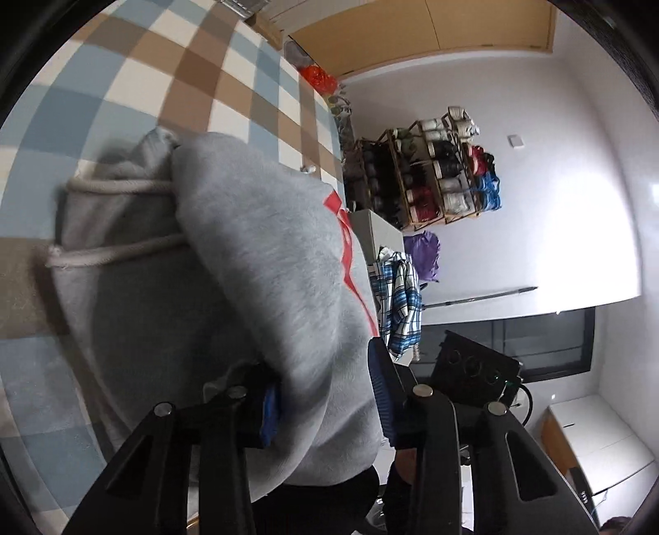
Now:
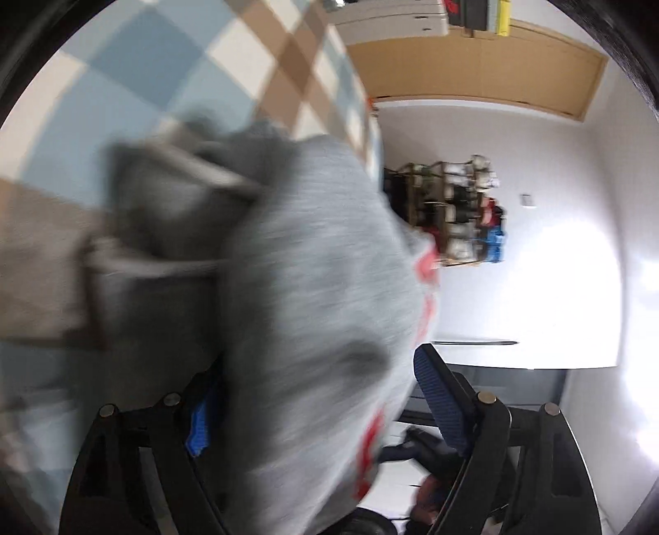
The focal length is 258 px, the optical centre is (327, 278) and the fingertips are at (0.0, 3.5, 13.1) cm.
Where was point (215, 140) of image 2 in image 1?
[125, 161]
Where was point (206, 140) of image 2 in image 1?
[118, 163]
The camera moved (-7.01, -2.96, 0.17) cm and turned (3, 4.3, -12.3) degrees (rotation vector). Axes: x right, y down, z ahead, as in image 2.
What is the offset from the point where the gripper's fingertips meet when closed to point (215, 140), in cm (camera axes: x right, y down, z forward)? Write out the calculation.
Match in image 1: (125, 161)
Lens distortion: too large to triangulate
Depth by eye ≈ 12.7 cm
Right of the camera ≈ -6.6 cm
Down from the camera ≈ -8.3 cm
Offset = (right, down, depth) − fingertips = (-6.6, -8.3, 12.7) − (0.0, 3.5, 13.1) = (-6.6, -11.8, -0.4) cm
Between the fingers? no
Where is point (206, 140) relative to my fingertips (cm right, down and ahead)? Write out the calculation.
Match in image 1: (118, 163)
Lens distortion: too large to triangulate
Depth by eye ≈ 12.0 cm
Right of the camera ≈ -6.9 cm
Down from the camera ≈ -7.9 cm
Offset = (right, down, depth) − fingertips = (-6.9, -7.9, 12.0) − (0.0, 3.5, 13.1) = (-6.9, -11.4, -1.1) cm
Between the fingers? no
